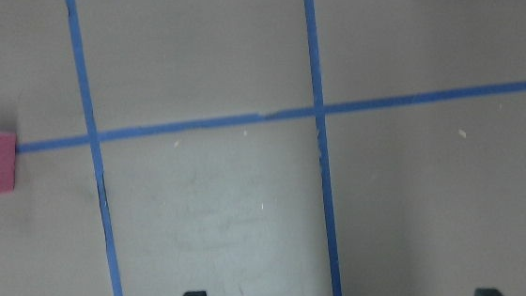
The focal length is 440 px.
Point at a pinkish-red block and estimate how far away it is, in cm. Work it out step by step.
Location: (7, 137)
Edges: (7, 132), (7, 191)
Size in the image = 191 - 132 = 59 px
True size ~ 6.1 cm
Distance from the camera = focal length * true size / size in the image = 440 * 6.1 / 59 = 45.5 cm
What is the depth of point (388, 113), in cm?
46.2
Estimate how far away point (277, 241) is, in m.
0.480
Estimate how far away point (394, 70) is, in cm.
45.6
